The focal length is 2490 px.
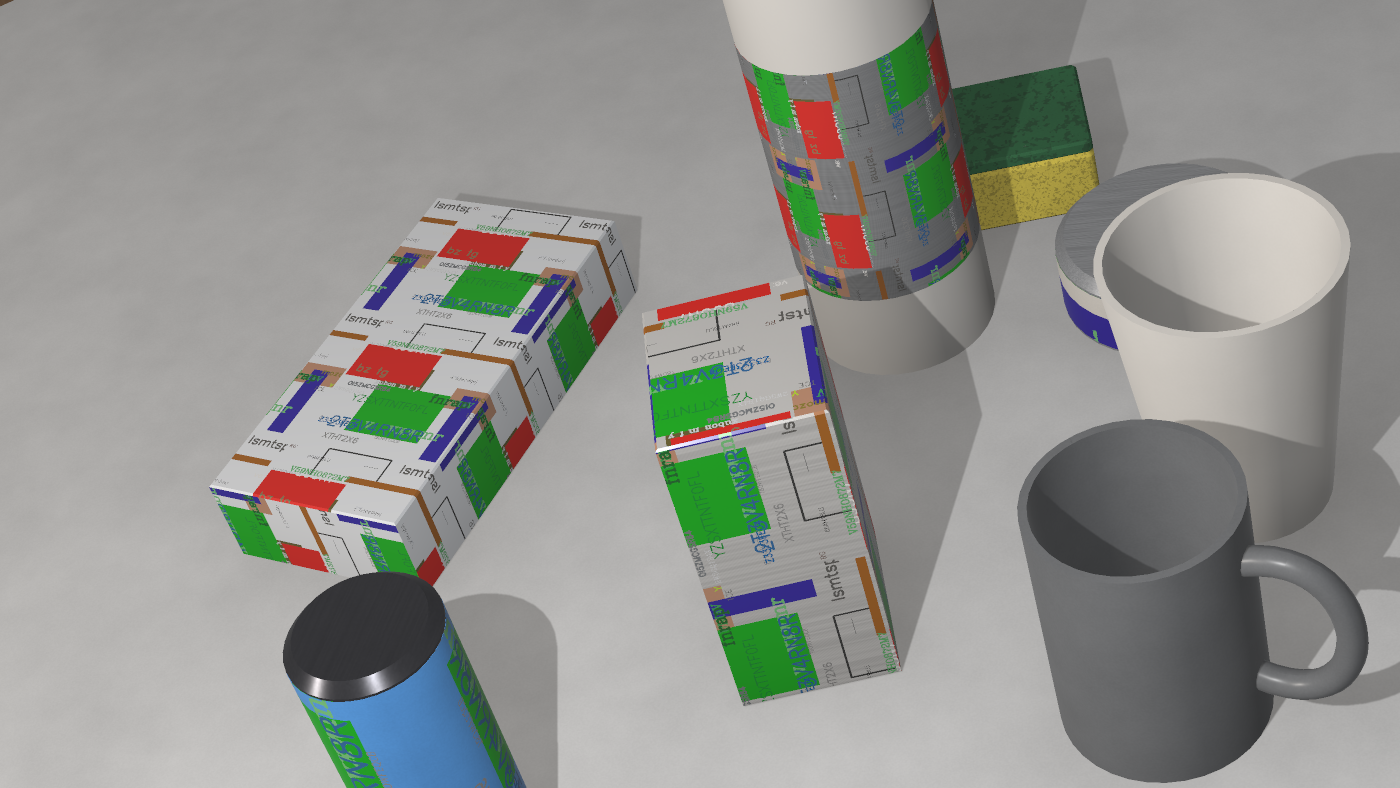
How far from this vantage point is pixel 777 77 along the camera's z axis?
91.5 cm

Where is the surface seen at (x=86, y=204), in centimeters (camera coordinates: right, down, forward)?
(-30.5, -9.4, 123.8)

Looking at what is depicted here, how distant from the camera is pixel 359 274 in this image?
1.141 m

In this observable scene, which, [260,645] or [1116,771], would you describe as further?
[260,645]

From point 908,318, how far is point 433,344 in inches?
7.71

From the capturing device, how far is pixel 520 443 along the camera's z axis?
1018 millimetres

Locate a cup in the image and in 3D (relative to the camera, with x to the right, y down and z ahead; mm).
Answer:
(1235, 282), at (192, -40, 895)

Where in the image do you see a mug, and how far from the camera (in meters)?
(1177, 630), 0.776 meters

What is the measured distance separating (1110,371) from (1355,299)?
9.9cm

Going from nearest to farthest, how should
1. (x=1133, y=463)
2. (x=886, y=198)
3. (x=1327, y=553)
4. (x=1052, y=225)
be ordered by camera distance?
(x=1133, y=463) < (x=1327, y=553) < (x=886, y=198) < (x=1052, y=225)

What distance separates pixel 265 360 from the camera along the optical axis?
3.642 feet

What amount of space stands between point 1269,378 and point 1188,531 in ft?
0.190

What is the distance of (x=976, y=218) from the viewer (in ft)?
3.249

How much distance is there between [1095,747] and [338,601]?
255 millimetres

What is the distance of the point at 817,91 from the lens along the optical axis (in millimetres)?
912

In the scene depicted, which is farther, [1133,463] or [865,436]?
[865,436]

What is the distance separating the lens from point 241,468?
99.4cm

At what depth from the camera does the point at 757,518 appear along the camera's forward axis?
83.3cm

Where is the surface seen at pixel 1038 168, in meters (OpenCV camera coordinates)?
(0.140, -0.094, 1.034)
